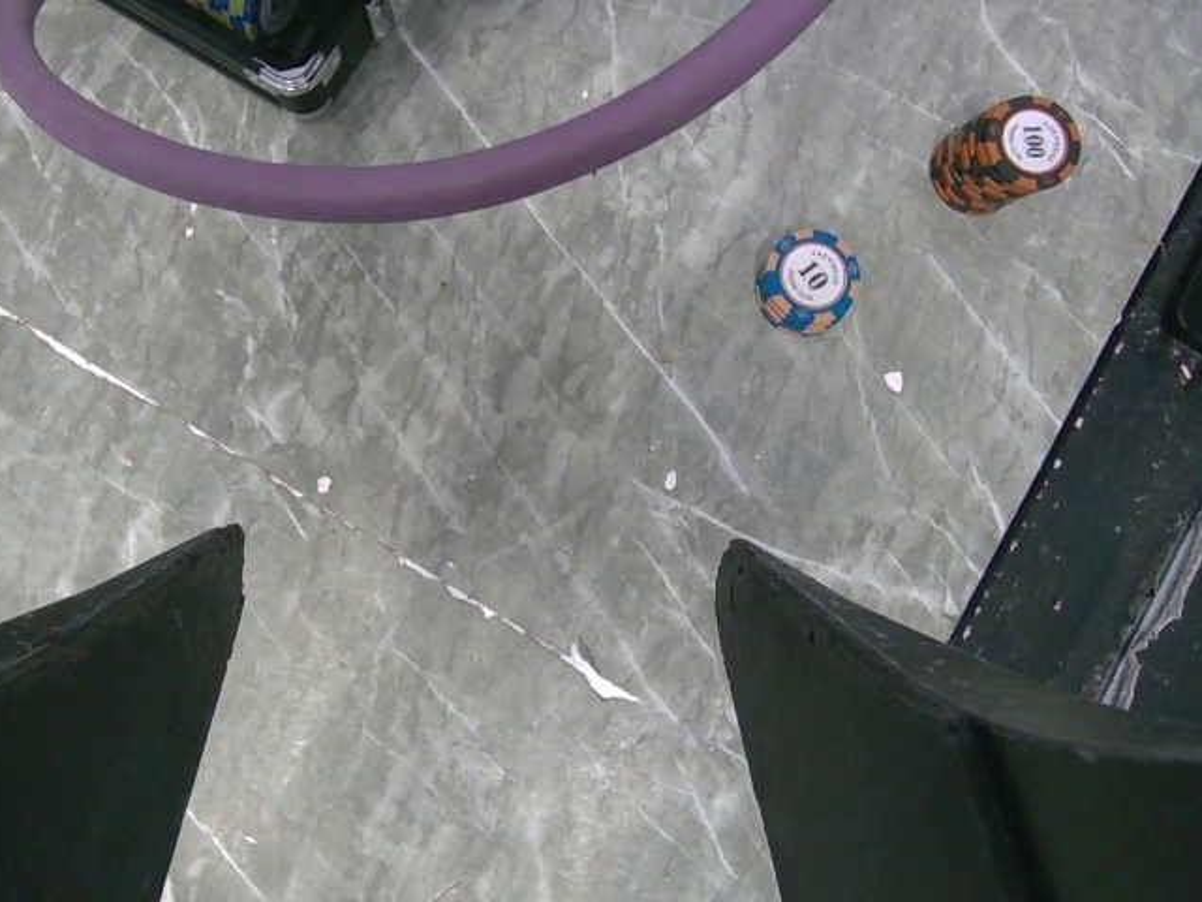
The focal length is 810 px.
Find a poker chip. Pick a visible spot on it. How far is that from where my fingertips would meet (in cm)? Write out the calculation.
Where the fingertips would meet: pixel (477, 551), depth ~ 14.9 cm
Poker chip: pixel (808, 271), depth ~ 33.5 cm
Forward = object depth - fingertip depth = 33.5 - 14.9 = 18.6 cm
Right of the fingertips ~ 13.0 cm
Down from the fingertips ~ -9.4 cm
Total distance = sqrt(forward**2 + right**2 + down**2) = sqrt(18.6**2 + 13.0**2 + (-9.4)**2) = 24.6 cm
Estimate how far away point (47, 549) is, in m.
0.326
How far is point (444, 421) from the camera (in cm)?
33.7
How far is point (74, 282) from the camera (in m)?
0.337
